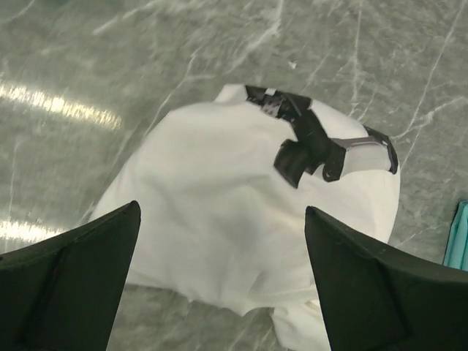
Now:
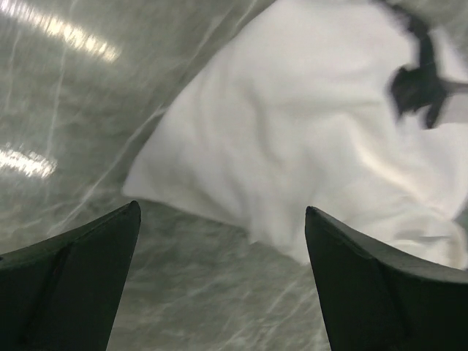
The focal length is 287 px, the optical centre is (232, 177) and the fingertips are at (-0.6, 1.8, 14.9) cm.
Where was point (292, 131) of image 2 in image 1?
[201, 207]
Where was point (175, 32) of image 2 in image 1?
[96, 149]
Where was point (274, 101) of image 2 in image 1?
[178, 187]
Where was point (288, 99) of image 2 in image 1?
[188, 184]
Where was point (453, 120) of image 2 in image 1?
[355, 169]
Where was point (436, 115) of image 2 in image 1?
[341, 168]
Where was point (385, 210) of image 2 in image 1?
[298, 259]
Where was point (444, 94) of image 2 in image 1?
[343, 149]
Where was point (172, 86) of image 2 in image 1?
[99, 188]
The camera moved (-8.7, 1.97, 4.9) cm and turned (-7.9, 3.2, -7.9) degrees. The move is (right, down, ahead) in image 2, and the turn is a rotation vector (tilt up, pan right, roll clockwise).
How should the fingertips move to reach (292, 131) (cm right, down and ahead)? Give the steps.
Same point in image 1: (201, 207)
Lens distortion: small
Without the rotation = (201, 207) rotated by (7.9, -3.2, 7.9) degrees = (184, 162)
Disparity in x = 184 - 292 = -108 px
Pixels from centre = 184 - 232 = -48 px
Depth = (focal length * move right - pixels from centre * move ahead) / disparity = (287 * (-8.7) - (-48) * 4.9) / (-108) = (-2496.9 - (-235.2)) / (-108) = -2261.7 / (-108) = 20.9 cm
Right of the camera = (x - centre x) * depth / focal length = (292 - 232) * 20.9 / 287 = 4.4 cm
Down from the camera = (y - centre y) * depth / focal length = (131 - 177) * 20.9 / 287 = -3.3 cm
From the fingertips = (right, down, depth) - fingertips = (4.4, -3.3, 20.9) - (-0.6, 1.8, 14.9) = (5.0, -5.1, 6.0) cm
Between the fingers? no
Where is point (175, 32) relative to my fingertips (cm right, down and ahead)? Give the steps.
Same point in image 1: (96, 149)
Lens distortion: small
Without the rotation = (96, 149) rotated by (7.9, -3.2, 7.9) degrees = (80, 86)
Disparity in x = 80 - 175 = -95 px
Pixels from centre = 80 - 232 = -152 px
Depth = (focal length * move right - pixels from centre * move ahead) / disparity = (287 * (-8.7) - (-152) * 4.9) / (-95) = (-2496.9 - (-744.8)) / (-95) = -1752.1 / (-95) = 18.4 cm
Right of the camera = (x - centre x) * depth / focal length = (175 - 232) * 18.4 / 287 = -3.7 cm
Down from the camera = (y - centre y) * depth / focal length = (32 - 177) * 18.4 / 287 = -9.3 cm
From the fingertips = (right, down, depth) - fingertips = (-3.7, -9.3, 18.4) - (-0.6, 1.8, 14.9) = (-3.1, -11.1, 3.5) cm
Between the fingers? no
